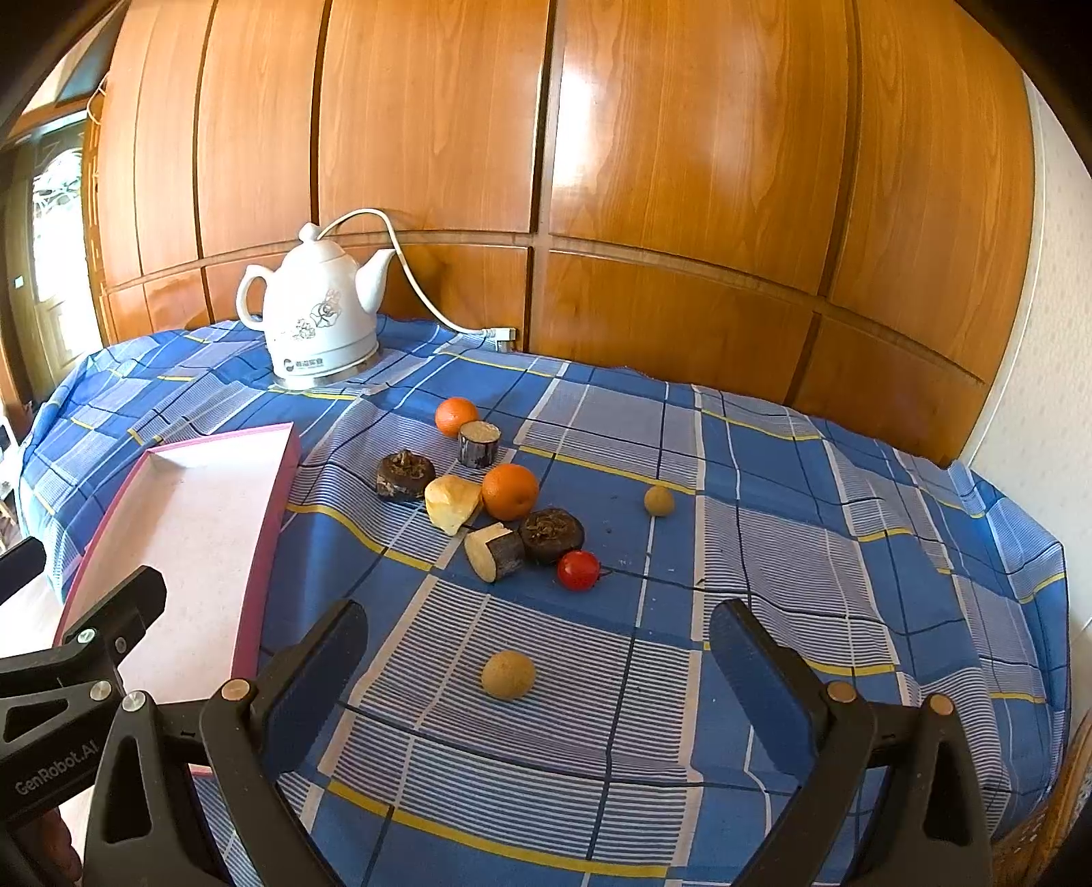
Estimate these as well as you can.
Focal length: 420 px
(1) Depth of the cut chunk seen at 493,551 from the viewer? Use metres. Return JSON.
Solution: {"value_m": 0.246}
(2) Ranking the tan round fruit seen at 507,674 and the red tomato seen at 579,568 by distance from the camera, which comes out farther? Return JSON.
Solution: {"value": "red tomato"}
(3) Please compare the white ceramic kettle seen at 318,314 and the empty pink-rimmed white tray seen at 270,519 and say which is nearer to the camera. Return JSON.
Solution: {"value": "empty pink-rimmed white tray"}
